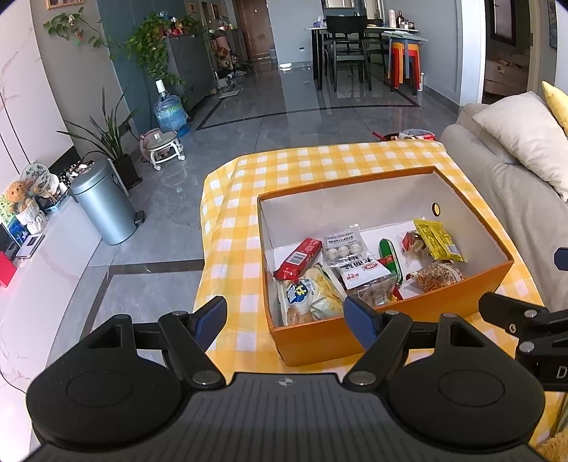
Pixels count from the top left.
Between the yellow pack @ (438, 240) and the yellow checked cloth @ (249, 199), what's the distance?
Options: 212 mm | 116 mm | 388 mm
Answer: 388 mm
Between the grey bin @ (103, 206) and the red pack @ (298, 258), what's the distance?
Options: 1152 mm | 1770 mm | 750 mm | 489 mm
Answer: 1152 mm
Between the green stick @ (389, 256) and the white pack @ (360, 268), what's the distance?
Options: 65 mm | 312 mm | 143 mm | 30 mm
Answer: 65 mm
Between the orange box @ (472, 295) and the point at (191, 257), what's the distance?
Options: 273 mm | 651 mm | 1005 mm | 421 mm
Answer: 1005 mm
Between the point at (425, 47) and the point at (141, 123), what's the distance?
Options: 2936 mm | 4419 mm
Answer: 2936 mm
Between the point at (294, 368) and the point at (413, 116), what's the distance?
Options: 4341 mm | 2205 mm | 8544 mm
Answer: 2205 mm
hey which is further back, the orange box @ (472, 295) or the yellow pack @ (438, 240)
Options: the orange box | the yellow pack
Answer: the yellow pack
